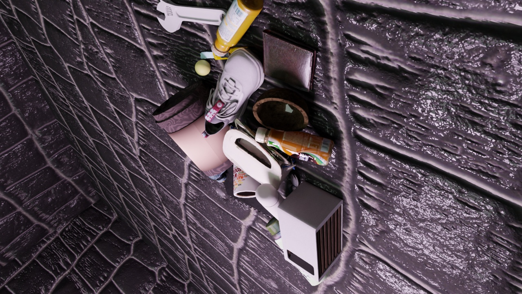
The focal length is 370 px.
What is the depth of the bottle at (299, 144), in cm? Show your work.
Edge pixels: (255, 132), (331, 154)
True size across the line of sight ≈ 17.1 cm
Apparent size = √((331 − 255)² + (154 − 132)²) = 79 px
Distance from the camera = focal length × true size / apparent size = 370 × 17.1 / 79 = 80.1 cm
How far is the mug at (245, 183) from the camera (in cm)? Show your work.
Edge pixels: (236, 166), (236, 196)
True size across the line of sight ≈ 8.8 cm
Apparent size = 196 − 166 = 30 px
Distance from the camera = focal length × true size / apparent size = 370 × 8.8 / 30 = 108.5 cm
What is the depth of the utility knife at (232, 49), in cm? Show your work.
Edge pixels: (200, 55), (248, 47)
True size across the line of sight ≈ 11.6 cm
Apparent size = √((248 − 200)² + (55 − 47)²) = 49 px
Distance from the camera = focal length × true size / apparent size = 370 × 11.6 / 49 = 87.6 cm
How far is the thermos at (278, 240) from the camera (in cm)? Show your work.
Edge pixels: (268, 221), (319, 284)
True size across the line of sight ≈ 24.4 cm
Apparent size = √((319 − 268)² + (284 − 221)²) = 81 px
Distance from the camera = focal length × true size / apparent size = 370 × 24.4 / 81 = 111.5 cm
